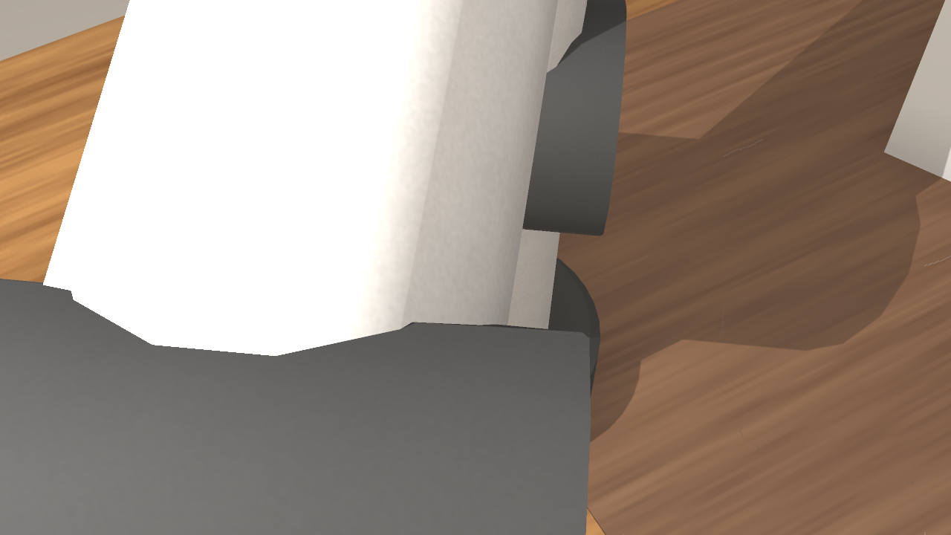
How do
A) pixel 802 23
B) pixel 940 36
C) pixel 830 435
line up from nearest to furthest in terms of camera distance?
pixel 830 435
pixel 940 36
pixel 802 23

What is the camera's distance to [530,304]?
0.41 meters

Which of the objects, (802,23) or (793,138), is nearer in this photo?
(793,138)

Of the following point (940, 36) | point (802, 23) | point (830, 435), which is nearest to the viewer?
point (830, 435)

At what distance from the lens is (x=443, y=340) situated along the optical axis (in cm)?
12.6

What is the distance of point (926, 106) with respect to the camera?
0.53 meters

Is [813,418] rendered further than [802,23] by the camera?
No

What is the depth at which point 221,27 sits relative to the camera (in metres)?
0.14

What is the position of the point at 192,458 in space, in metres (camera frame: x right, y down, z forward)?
(-0.025, 0.017, 0.111)

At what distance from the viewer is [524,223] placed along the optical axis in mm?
359

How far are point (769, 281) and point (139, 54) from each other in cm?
40.3

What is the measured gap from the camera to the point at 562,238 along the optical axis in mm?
523

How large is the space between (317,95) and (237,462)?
1.62 inches

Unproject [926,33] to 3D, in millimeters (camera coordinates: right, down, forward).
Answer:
(217, -113, 609)

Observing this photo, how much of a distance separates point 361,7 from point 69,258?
0.04m

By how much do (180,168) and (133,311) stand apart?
1.6cm

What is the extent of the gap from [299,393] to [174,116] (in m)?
0.04

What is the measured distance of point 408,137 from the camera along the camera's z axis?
0.13 metres

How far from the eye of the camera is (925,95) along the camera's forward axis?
0.53 metres

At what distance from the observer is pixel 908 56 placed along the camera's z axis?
1.963 feet

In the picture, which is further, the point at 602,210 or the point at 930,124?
the point at 930,124

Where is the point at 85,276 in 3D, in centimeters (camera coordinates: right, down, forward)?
(-4.0, 0.1, 13.0)

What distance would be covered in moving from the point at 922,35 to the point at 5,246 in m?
0.43
